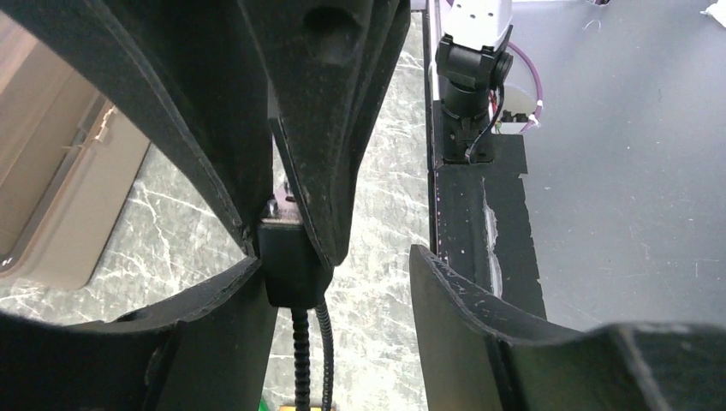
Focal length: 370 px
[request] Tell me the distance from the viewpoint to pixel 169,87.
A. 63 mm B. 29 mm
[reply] A
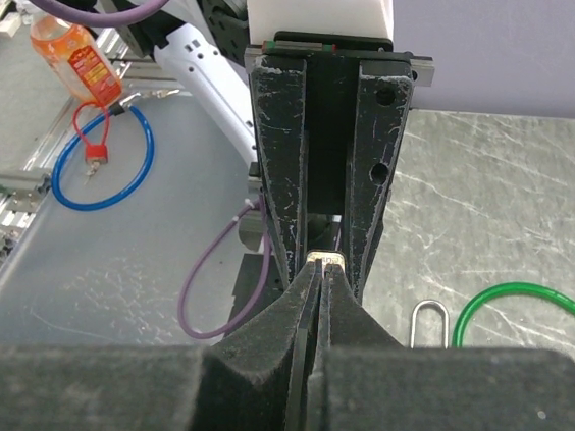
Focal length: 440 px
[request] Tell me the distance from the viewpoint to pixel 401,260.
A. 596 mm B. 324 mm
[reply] A
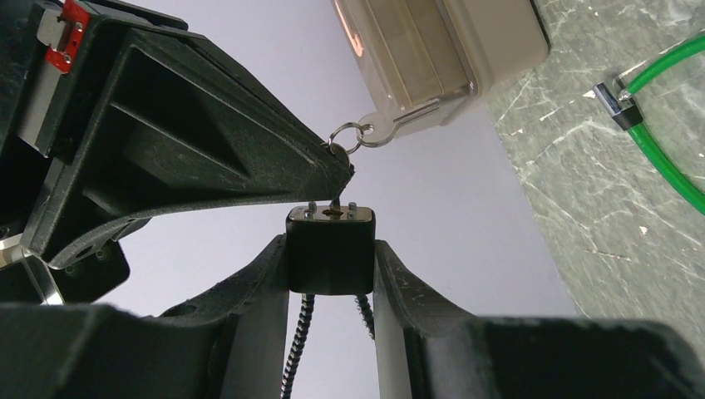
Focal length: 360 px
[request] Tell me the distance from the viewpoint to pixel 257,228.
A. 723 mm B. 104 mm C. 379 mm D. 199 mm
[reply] A
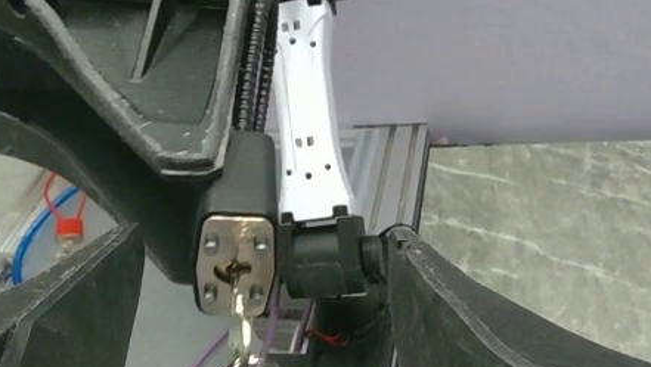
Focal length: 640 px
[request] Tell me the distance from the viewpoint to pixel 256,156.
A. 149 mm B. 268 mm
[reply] A
